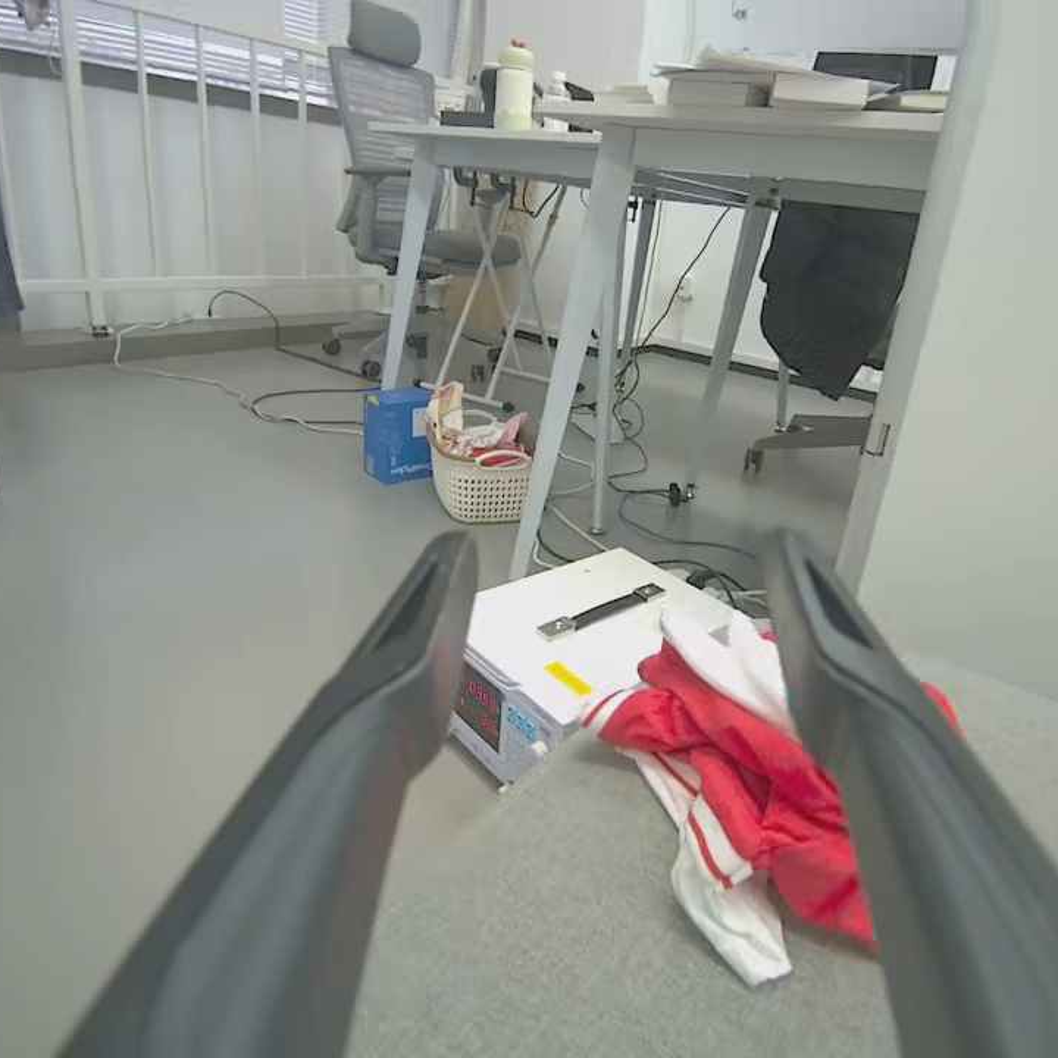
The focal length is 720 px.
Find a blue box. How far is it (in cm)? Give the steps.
Location: (397, 460)
Endpoints: (396, 390), (398, 481)
Apparent span = √((398 − 396)² + (481 − 390)²) = 91 px
Physical span ≈ 20.9 cm
Depth = focal length × physical span / apparent span = 720 × 20.9 / 91 = 165.4 cm
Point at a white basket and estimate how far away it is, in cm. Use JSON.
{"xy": [482, 490], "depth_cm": 143.9}
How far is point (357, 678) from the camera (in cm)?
8.0
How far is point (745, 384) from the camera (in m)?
2.858
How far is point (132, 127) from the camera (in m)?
2.165
